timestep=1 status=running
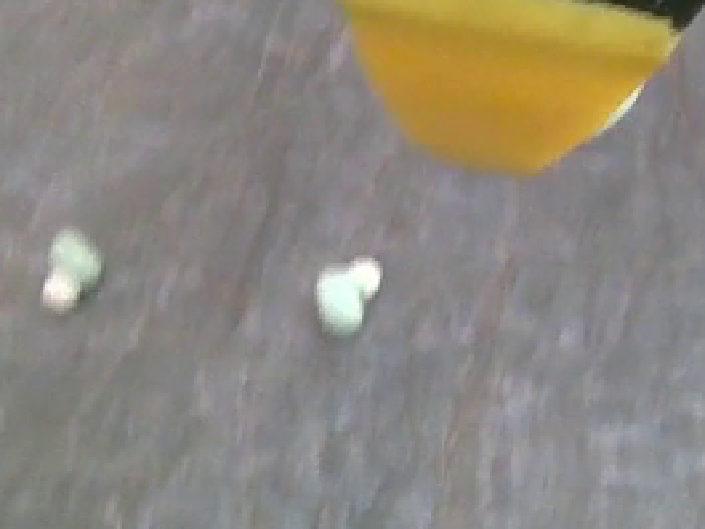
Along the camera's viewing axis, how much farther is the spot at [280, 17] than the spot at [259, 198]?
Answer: The spot at [280, 17] is farther by 3 inches.
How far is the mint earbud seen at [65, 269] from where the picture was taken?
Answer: 14 inches or so.
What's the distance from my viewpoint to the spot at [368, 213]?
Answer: Depth: 15 inches.
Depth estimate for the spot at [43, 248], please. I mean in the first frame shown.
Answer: About 15 inches.
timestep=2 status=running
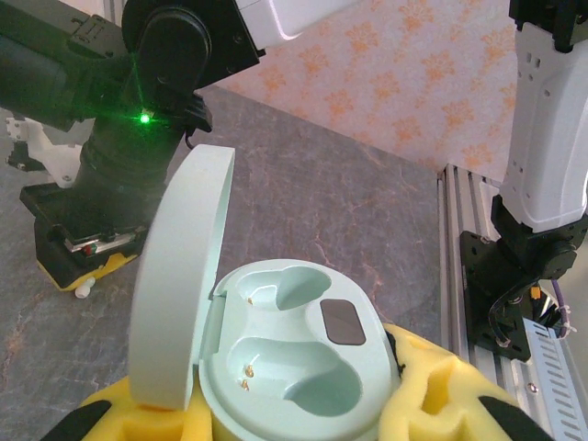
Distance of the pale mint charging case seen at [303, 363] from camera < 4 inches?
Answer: yes
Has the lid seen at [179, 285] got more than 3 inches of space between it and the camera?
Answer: no
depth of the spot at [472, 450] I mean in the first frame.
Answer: That's 12 inches.
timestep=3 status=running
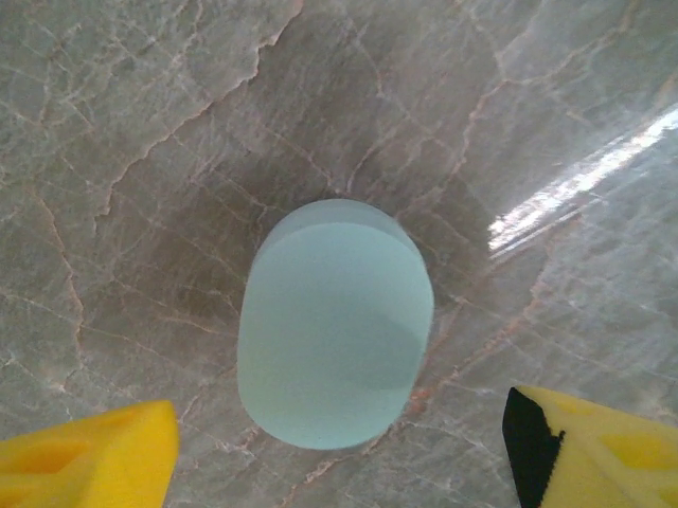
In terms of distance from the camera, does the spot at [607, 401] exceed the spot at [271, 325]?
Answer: yes
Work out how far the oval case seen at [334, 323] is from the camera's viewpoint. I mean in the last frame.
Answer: Estimated at 3 inches.
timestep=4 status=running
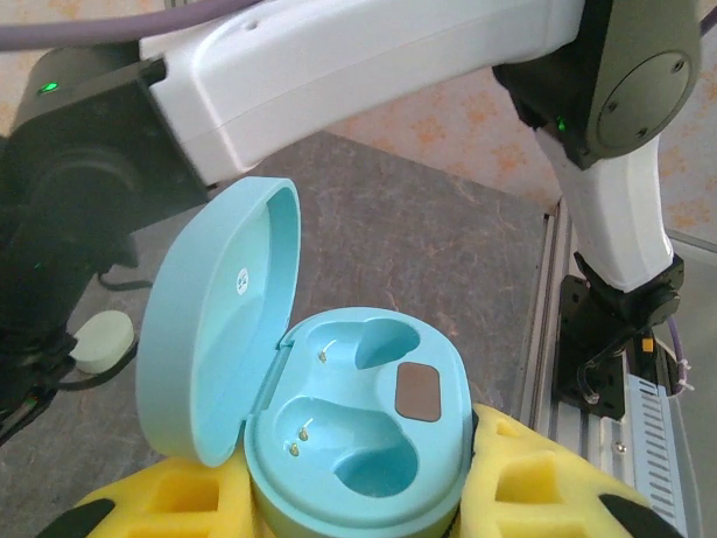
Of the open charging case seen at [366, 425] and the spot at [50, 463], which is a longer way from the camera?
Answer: The spot at [50, 463], I'd say.
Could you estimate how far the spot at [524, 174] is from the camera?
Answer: It's about 30 inches away.
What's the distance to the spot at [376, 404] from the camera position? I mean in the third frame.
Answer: 4 inches, roughly.
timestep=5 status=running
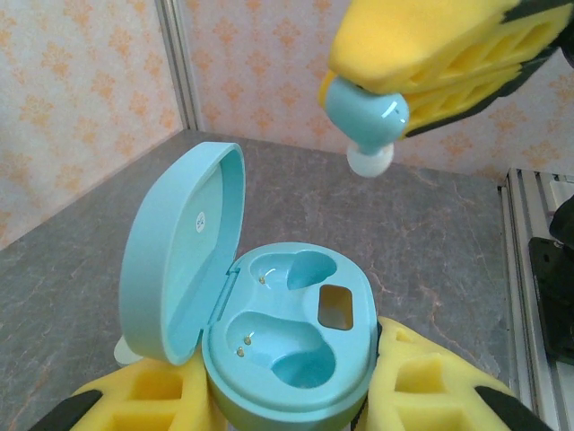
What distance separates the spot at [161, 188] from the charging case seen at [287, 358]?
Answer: ~2 inches
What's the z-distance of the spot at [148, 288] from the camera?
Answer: It's roughly 2 inches from the lens.
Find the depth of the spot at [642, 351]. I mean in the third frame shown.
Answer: I'd say 5 inches.
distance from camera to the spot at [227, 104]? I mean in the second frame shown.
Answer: I'd say 26 inches.
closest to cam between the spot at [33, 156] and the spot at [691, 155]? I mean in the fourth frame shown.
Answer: The spot at [33, 156] is nearer.
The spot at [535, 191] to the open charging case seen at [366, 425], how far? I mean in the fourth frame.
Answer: About 30 inches, straight-line.
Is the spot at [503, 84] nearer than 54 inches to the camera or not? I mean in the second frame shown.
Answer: yes
